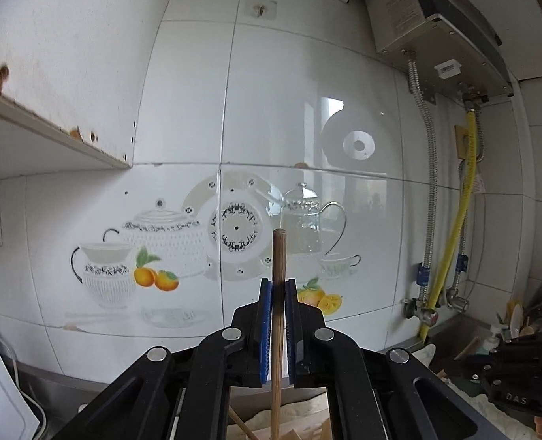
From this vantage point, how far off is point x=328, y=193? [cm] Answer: Approximately 36.6 cm.
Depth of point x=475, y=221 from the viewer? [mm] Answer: Approximately 500 mm.
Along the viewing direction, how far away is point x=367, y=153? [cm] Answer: Approximately 38.3 cm.
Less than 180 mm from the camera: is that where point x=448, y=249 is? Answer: No.
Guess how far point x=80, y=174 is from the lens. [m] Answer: Approximately 0.260 m.
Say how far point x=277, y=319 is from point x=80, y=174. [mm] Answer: Approximately 329 mm.
